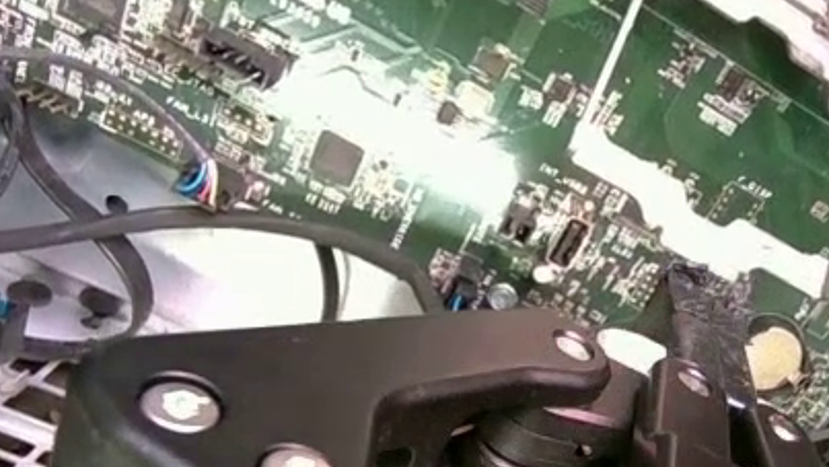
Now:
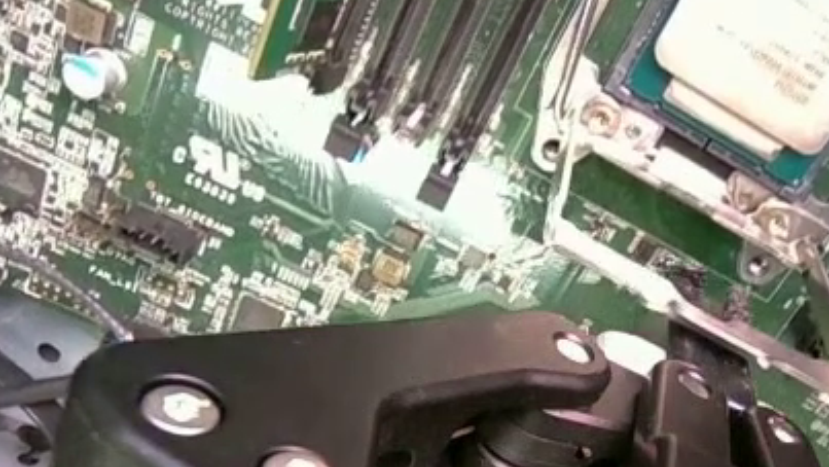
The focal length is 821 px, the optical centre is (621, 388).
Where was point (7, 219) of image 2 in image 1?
[85, 42]
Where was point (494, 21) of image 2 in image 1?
out of view
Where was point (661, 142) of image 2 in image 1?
out of view
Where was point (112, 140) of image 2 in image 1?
out of view
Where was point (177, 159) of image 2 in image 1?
out of view
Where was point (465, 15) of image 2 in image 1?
out of view
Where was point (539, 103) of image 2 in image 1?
out of view
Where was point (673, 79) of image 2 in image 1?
out of view
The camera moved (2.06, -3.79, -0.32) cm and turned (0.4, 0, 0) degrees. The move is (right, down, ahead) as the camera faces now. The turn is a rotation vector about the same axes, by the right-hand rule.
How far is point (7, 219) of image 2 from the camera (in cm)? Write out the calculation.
In image 1: (85, 42)
Lens distortion: too large to triangulate
Depth by eye ~ 18.7 cm
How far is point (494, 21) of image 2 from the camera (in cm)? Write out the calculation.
In image 1: out of view, so can't triangulate
Depth by eye ~ 16.6 cm
